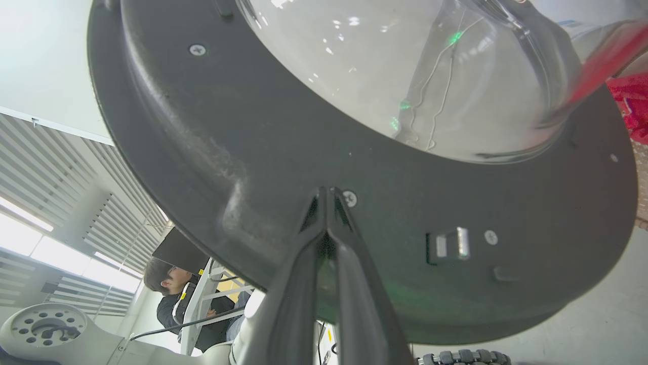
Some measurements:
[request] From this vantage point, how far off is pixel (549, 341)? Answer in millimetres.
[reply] about 439mm
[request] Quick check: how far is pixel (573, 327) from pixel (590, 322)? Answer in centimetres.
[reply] about 3.0cm
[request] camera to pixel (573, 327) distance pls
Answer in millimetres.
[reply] about 408mm
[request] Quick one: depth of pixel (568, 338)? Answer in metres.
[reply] about 0.409m
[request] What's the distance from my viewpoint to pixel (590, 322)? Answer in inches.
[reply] about 15.2in
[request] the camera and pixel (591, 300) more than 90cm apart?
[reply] no
